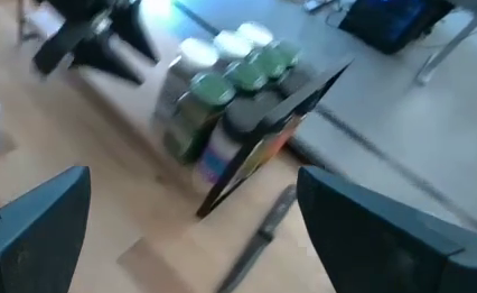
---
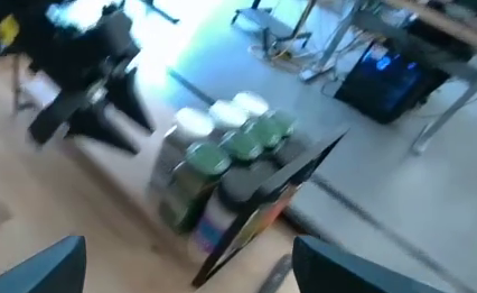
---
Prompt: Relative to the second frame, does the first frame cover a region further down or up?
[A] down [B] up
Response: [A]

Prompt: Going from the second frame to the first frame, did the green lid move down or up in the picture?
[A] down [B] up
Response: [B]

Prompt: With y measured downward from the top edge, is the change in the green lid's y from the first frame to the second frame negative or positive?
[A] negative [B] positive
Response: [B]

